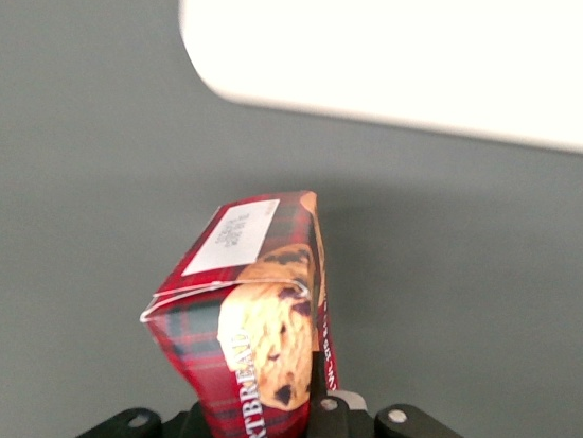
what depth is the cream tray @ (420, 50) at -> 19.8 cm
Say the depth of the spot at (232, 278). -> 8.9 cm
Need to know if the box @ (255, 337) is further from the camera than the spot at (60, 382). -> no
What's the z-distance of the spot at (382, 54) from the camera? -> 20.1 cm
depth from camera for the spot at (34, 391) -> 33.9 cm
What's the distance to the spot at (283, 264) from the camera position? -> 9.4 cm
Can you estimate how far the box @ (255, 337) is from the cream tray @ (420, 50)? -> 16.9 cm
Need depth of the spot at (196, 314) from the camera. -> 8.3 cm
